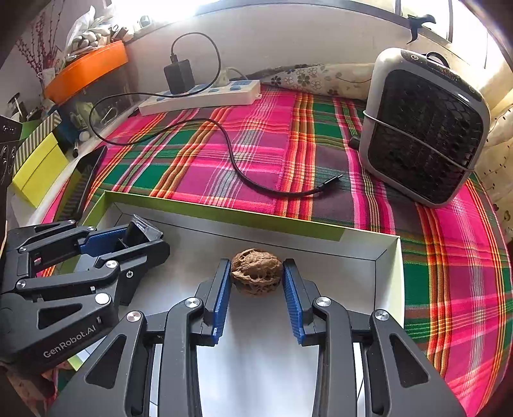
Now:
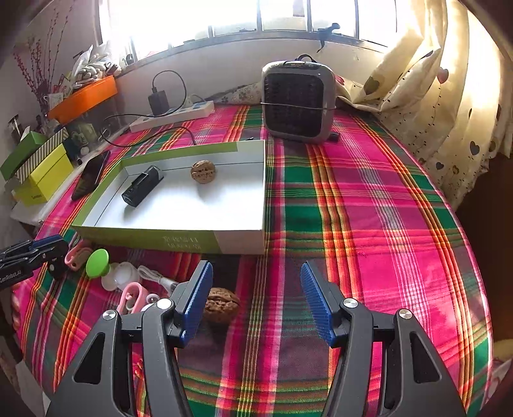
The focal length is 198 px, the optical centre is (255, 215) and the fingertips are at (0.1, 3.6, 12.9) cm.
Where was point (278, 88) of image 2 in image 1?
[406, 102]
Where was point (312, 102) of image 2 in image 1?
[455, 151]
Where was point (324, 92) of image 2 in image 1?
[479, 144]
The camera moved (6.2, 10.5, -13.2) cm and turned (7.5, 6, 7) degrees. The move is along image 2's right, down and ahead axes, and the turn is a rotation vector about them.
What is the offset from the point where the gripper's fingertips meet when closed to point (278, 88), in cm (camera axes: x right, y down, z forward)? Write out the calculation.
Match in image 1: (406, 102)
Lens distortion: too large to triangulate
Depth by eye ~ 25.0 cm
Right of the camera ~ 3.5 cm
Down from the camera ~ -18.9 cm
From the fingertips = (right, down, depth) - fingertips = (3.5, -18.9, 25.0) - (0.1, 3.6, 12.9) = (3.4, -22.5, 12.1) cm
Between the fingers? no
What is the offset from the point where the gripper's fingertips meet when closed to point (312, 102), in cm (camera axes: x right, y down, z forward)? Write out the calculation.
Match in image 1: (455, 151)
Lens distortion: too large to triangulate
Depth by eye ~ 23.9 cm
Right of the camera ~ 8.1 cm
Down from the camera ~ -16.0 cm
From the fingertips = (right, down, depth) - fingertips = (8.1, -16.0, 23.9) - (0.1, 3.6, 12.9) = (8.0, -19.6, 11.0) cm
Between the fingers? no
